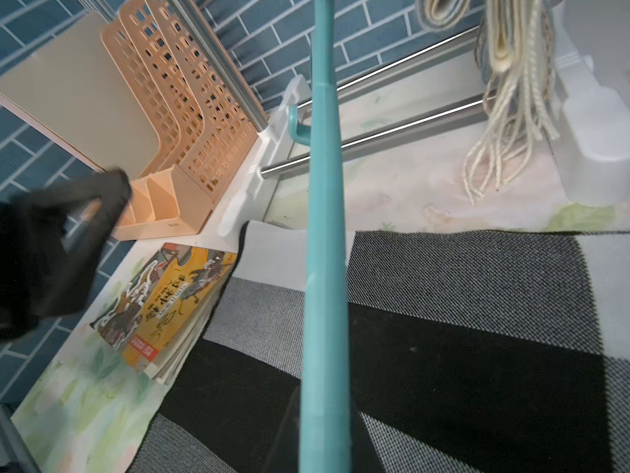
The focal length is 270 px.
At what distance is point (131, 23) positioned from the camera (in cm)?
50.6

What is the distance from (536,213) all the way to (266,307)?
25.6 centimetres

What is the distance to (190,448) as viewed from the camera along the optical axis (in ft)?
0.76

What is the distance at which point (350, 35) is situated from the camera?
1.747 ft

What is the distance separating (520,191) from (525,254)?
6.7 cm

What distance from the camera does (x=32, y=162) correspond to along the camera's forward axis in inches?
20.77

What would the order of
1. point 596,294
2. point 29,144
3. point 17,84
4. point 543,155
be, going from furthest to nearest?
point 29,144 > point 17,84 > point 543,155 > point 596,294

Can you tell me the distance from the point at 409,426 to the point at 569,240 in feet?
0.55

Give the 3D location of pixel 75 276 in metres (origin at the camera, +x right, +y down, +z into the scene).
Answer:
(-0.117, 0.018, 0.130)

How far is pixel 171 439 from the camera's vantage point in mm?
246

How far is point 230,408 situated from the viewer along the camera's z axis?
0.23 m

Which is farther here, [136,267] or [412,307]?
[136,267]

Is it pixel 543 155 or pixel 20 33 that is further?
pixel 20 33

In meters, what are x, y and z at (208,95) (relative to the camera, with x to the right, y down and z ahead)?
(-0.196, -0.242, 0.504)

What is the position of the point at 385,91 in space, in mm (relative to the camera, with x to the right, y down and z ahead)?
(118, -224, 453)

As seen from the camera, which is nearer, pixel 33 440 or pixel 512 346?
pixel 512 346

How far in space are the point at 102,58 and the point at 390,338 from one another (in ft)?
2.27

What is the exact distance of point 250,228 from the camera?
14.03 inches

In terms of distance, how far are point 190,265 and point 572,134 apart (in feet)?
1.48

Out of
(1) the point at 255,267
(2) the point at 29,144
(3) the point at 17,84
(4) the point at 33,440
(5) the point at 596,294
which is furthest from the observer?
(2) the point at 29,144

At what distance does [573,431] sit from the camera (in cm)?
13.8

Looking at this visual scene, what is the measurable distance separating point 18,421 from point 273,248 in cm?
49.7

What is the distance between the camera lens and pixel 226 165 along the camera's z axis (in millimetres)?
528
